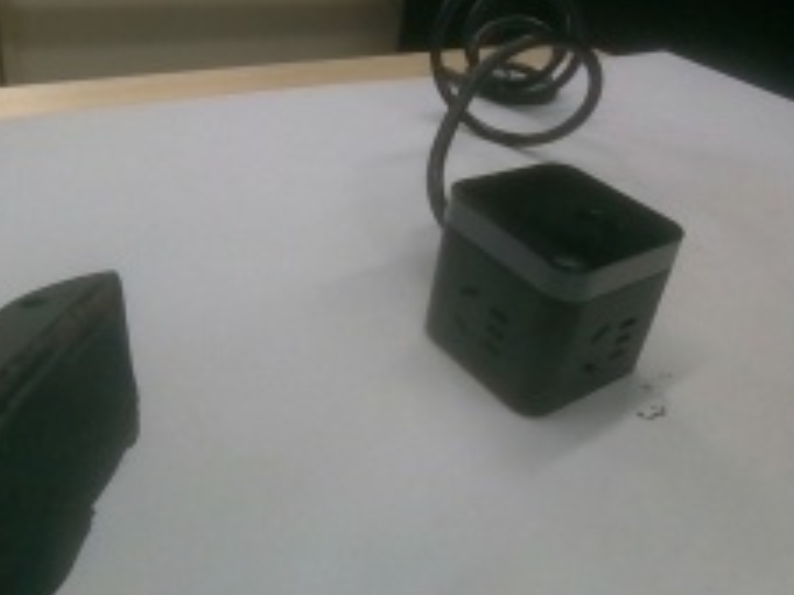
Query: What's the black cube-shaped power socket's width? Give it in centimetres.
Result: 7.4 cm.
